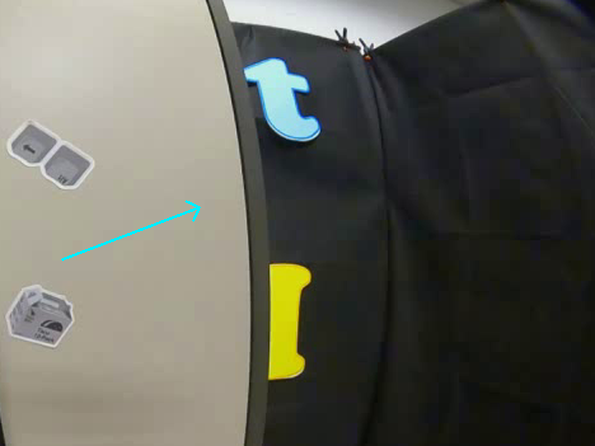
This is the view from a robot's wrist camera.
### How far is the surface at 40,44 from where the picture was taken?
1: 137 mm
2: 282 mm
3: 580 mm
2

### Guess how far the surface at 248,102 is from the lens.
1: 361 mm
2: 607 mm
1

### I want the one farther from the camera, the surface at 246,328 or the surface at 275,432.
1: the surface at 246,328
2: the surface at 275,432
2

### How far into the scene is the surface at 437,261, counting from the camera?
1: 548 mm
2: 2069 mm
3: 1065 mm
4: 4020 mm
3

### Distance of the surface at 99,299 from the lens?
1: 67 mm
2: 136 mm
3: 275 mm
3

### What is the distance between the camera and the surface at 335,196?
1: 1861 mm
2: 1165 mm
2

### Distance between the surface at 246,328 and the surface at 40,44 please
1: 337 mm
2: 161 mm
1

